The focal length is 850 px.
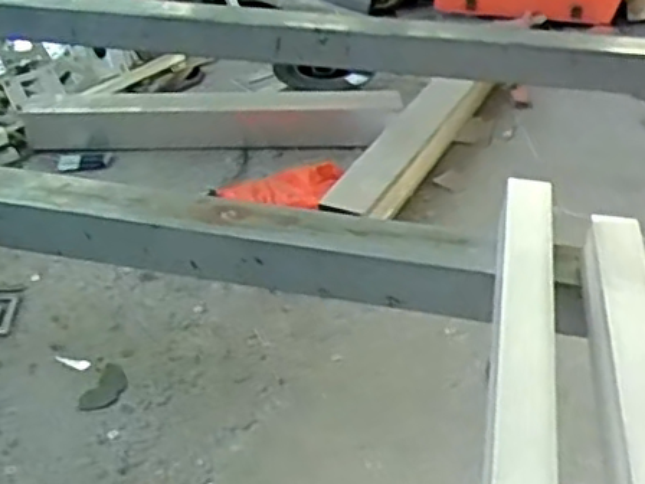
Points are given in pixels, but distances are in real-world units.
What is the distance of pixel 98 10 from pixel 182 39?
0.520 ft

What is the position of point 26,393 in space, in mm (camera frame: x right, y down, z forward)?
(-487, 250, 1381)

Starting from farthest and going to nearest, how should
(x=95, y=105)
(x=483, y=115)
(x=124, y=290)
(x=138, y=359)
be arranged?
(x=483, y=115) > (x=95, y=105) > (x=124, y=290) > (x=138, y=359)

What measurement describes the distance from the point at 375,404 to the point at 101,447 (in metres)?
0.443

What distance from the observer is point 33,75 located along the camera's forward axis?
2.044 meters

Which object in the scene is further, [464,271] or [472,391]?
[472,391]

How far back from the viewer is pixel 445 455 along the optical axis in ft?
4.256

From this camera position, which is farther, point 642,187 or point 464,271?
point 642,187

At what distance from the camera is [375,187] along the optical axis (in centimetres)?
182.8

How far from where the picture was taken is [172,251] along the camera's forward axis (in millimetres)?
1038

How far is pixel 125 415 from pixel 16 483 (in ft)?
0.623

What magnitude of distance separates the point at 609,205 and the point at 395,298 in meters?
1.098

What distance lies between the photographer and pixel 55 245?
3.548ft

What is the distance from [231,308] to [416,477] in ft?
1.577

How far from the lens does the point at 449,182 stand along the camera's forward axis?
2.001 m

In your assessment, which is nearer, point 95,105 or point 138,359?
point 138,359

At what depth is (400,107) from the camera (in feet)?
6.750

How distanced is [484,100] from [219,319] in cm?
104.5

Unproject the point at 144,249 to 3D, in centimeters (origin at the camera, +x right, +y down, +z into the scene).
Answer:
(-22.1, 1.0, 104.8)

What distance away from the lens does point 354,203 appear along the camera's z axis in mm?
1779

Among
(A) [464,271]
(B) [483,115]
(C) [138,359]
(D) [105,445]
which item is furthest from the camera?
(B) [483,115]

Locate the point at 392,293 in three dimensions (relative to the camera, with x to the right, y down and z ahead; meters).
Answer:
(0.084, 0.062, 1.025)

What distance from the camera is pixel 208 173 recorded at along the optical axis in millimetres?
1967
